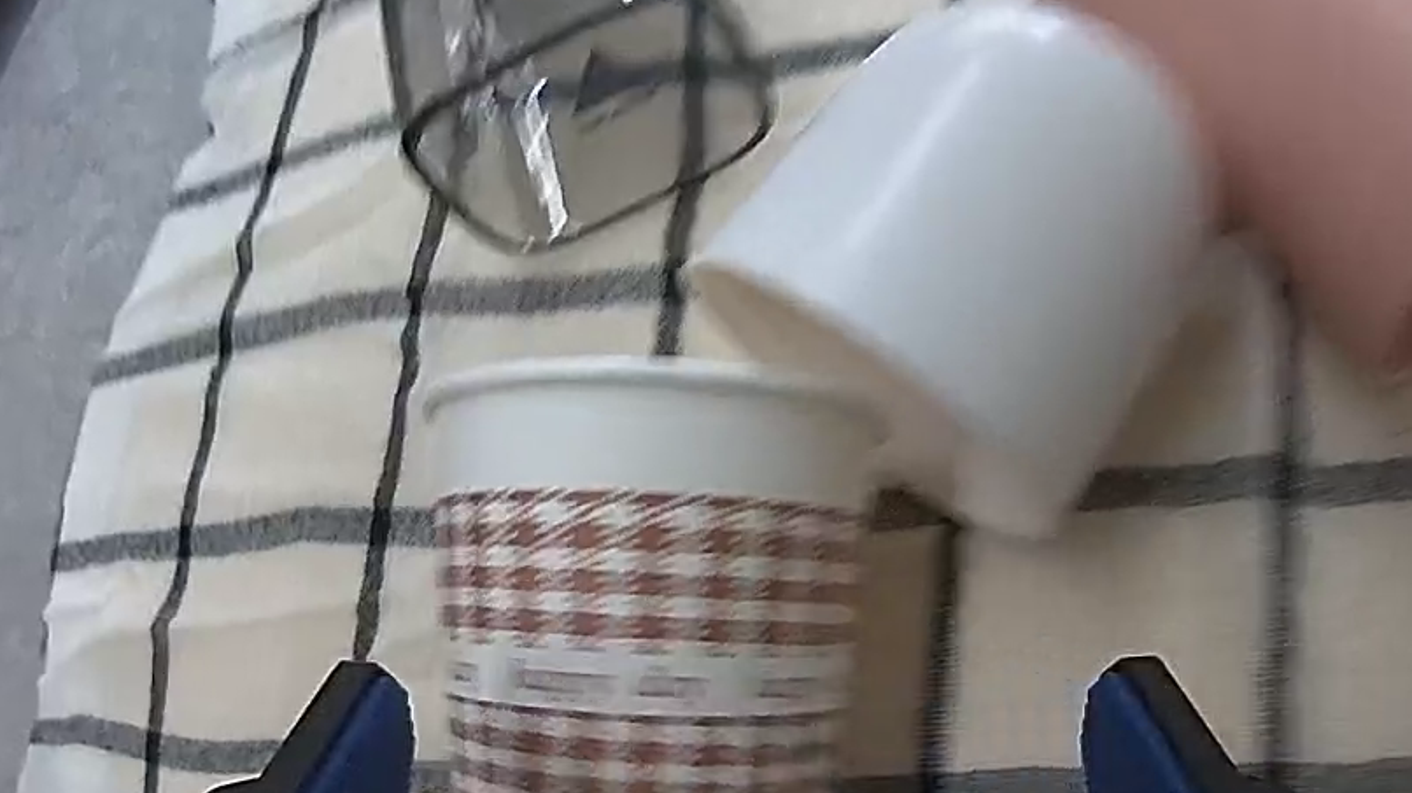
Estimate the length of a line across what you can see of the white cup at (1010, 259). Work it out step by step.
Actual span ≈ 5.8 cm
Endpoints: (827, 105), (1147, 375)
Apparent span = √((1147 - 827)² + (375 - 105)²) = 419 px
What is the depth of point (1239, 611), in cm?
16.1
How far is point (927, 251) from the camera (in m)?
0.131
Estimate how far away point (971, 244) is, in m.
0.131
